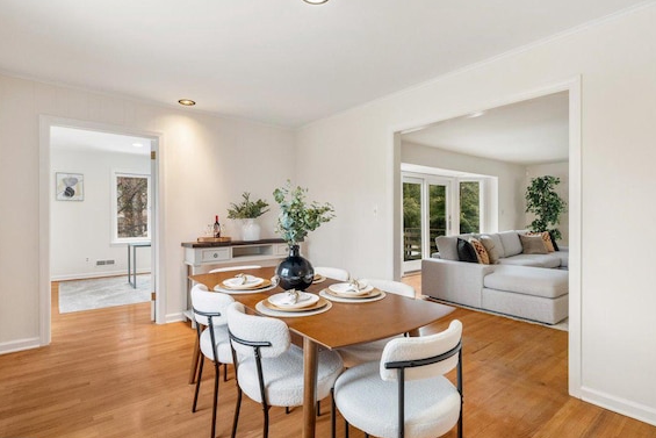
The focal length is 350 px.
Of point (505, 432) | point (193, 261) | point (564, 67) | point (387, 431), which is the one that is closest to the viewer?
point (387, 431)

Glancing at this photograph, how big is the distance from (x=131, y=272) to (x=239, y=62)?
5.36 metres

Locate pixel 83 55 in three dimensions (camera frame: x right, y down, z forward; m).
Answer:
(-1.83, -1.22, 2.62)

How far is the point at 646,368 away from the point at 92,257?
766cm

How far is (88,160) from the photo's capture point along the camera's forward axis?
647cm

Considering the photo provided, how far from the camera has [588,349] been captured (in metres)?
2.22

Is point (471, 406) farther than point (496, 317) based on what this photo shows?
No

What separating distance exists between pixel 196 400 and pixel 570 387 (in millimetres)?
2387

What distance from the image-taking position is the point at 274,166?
4.73 meters

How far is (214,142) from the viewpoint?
421 cm

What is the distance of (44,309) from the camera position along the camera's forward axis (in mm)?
3201

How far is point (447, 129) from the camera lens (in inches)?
185

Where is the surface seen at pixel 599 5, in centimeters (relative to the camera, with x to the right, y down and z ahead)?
(154, -121, 200)

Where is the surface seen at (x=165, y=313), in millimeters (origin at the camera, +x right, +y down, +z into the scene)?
(-1780, 1029, 3851)

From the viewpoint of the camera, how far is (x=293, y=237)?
6.58 feet

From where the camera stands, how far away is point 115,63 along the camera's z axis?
9.06 feet

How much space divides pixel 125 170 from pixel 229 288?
5906mm

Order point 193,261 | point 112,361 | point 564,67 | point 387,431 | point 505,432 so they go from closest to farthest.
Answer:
point 387,431 < point 505,432 < point 564,67 < point 112,361 < point 193,261

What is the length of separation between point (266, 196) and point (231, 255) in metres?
0.98

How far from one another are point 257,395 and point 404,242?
584 centimetres

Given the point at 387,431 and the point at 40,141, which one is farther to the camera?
the point at 40,141

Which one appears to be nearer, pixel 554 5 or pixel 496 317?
pixel 554 5

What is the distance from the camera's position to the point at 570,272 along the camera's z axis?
2.30 m
